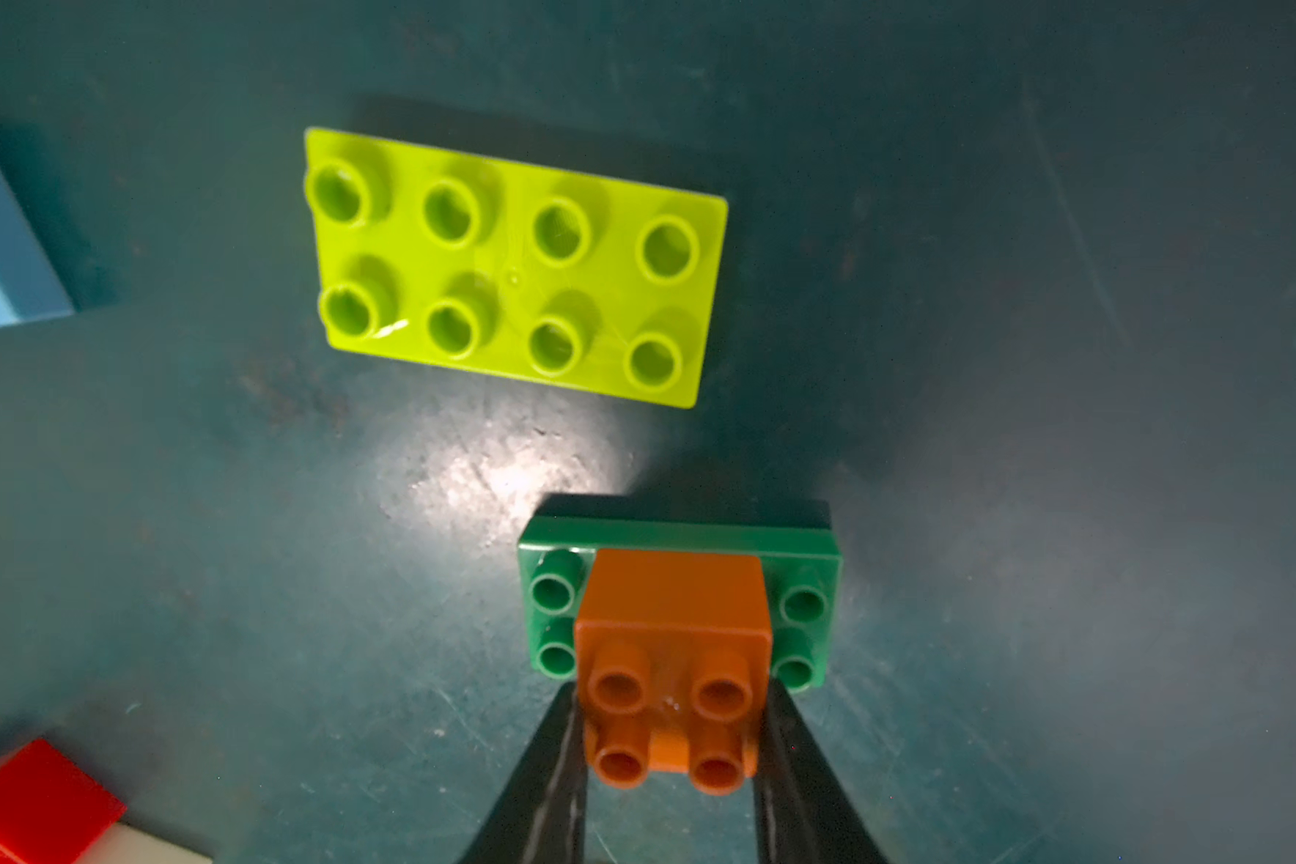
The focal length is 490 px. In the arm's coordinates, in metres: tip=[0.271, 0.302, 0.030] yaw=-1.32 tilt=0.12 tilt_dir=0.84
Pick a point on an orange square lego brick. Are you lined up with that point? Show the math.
Orange square lego brick: pixel (674, 609)
Where the gripper would land: (659, 714)
Error right in the image ≈ 0.002 m
Error up in the image ≈ 0.028 m
Image right, in the arm's axes = (cos(yaw), sin(yaw)) = (cos(-1.32), sin(-1.32)) = (0.248, -0.969)
Image up, in the arm's axes = (-sin(yaw), cos(yaw)) = (0.969, 0.248)
Move = error right × image right + error up × image up = 0.002 × (0.248, -0.969) + 0.028 × (0.969, 0.248) = (0.028, 0.005) m
Goal = tip + move = (0.271, 0.302) + (0.028, 0.005) = (0.299, 0.307) m
Distance to move = √(0.028² + 0.005²) = 0.028 m
Lined up (within 0.02 m)? 0.028 ≥ 0.02, so no
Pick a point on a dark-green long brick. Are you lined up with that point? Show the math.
Dark-green long brick: pixel (674, 532)
Where the gripper would land: (659, 714)
Error right in the image ≈ 0.001 m
Error up in the image ≈ 0.029 m
Image right, in the arm's axes = (cos(yaw), sin(yaw)) = (cos(-1.32), sin(-1.32)) = (0.248, -0.969)
Image up, in the arm's axes = (-sin(yaw), cos(yaw)) = (0.969, 0.248)
Move = error right × image right + error up × image up = 0.001 × (0.248, -0.969) + 0.029 × (0.969, 0.248) = (0.028, 0.006) m
Goal = tip + move = (0.271, 0.302) + (0.028, 0.006) = (0.299, 0.308) m
Distance to move = √(0.028² + 0.006²) = 0.029 m
Lined up (within 0.02 m)? 0.029 ≥ 0.02, so no
